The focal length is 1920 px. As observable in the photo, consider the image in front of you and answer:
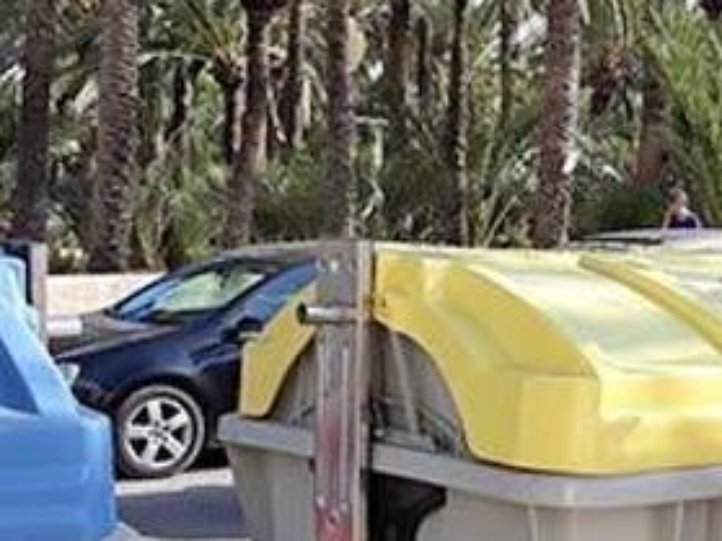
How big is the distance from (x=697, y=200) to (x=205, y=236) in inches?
272

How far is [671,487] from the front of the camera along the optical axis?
3070mm

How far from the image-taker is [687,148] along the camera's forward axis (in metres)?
23.8

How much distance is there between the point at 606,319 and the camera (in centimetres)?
330

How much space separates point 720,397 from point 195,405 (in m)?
8.36

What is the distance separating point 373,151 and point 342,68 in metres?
5.87

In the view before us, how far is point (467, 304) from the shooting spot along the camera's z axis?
328cm

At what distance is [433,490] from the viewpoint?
3.36 m

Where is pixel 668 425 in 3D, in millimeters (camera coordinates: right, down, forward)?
(500, 253, 3098)

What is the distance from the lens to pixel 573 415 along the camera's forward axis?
3.04m

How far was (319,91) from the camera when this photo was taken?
3695 centimetres

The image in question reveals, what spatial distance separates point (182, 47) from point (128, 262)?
970 cm

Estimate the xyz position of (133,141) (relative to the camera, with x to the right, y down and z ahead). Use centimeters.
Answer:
(-235, -135, 2077)

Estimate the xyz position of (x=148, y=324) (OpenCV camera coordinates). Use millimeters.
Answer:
(-1268, 332, 11991)

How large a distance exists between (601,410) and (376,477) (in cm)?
56

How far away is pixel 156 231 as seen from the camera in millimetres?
26839

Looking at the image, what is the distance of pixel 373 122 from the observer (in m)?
29.6

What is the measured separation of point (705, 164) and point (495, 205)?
11.6 feet
